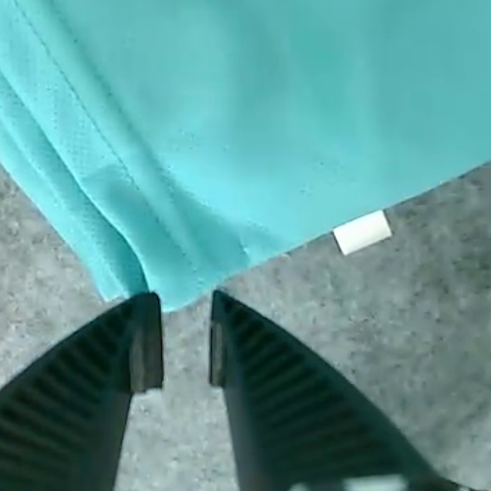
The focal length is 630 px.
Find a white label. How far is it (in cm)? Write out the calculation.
Pixel: (362, 232)
Endpoints: (338, 243), (389, 221)
Span in pixels = sqrt((389 - 338)**2 + (243 - 221)**2) = 56 px
Actual span ~ 1.4 cm
Depth = focal length * actual span / span in pixels = 630 * 1.4 / 56 = 15.8 cm
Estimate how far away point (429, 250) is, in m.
0.172
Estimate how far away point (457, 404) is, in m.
0.197
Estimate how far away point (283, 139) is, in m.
0.154
